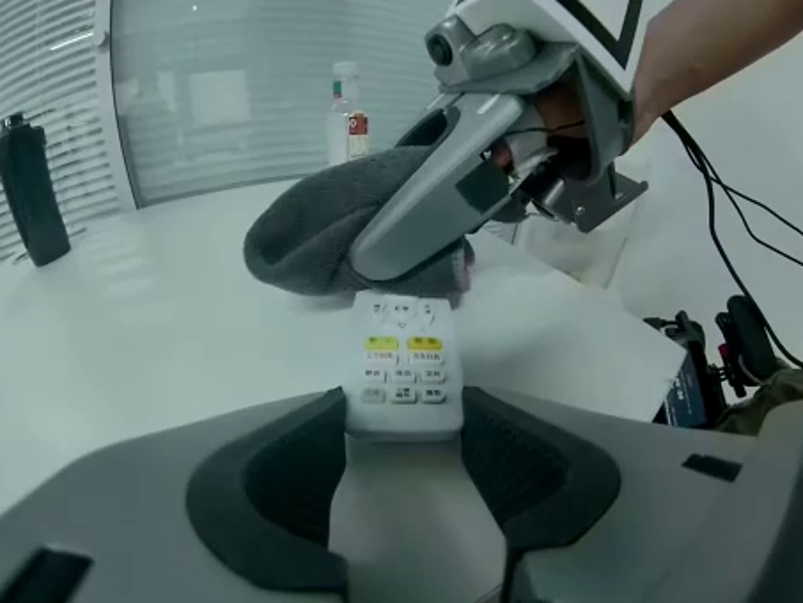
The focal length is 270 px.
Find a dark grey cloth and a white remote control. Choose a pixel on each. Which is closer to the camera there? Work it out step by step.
Dark grey cloth: pixel (302, 233), depth ≈ 12.3 cm
White remote control: pixel (405, 369), depth ≈ 10.2 cm
Depths: 10.2 < 12.3
Closer: white remote control
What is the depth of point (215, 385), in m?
0.108
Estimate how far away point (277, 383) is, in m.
0.114
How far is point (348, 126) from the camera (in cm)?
39.1
